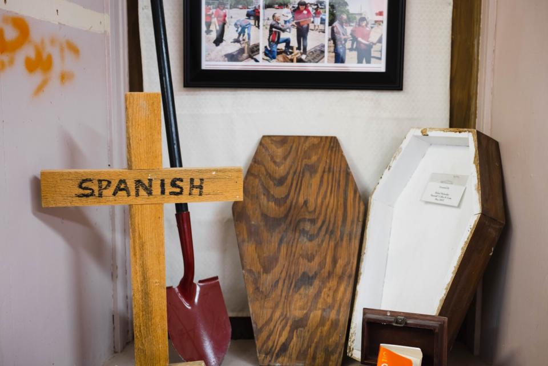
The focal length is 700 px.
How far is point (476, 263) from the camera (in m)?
2.234
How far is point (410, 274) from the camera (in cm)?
242.0
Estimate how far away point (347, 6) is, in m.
2.546
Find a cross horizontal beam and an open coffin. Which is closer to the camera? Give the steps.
Cross horizontal beam: at (140, 186), depth ≈ 200.5 cm
Open coffin: at (430, 231), depth ≈ 242.2 cm
Compare the depths: 200.5 < 242.2
Answer: cross horizontal beam
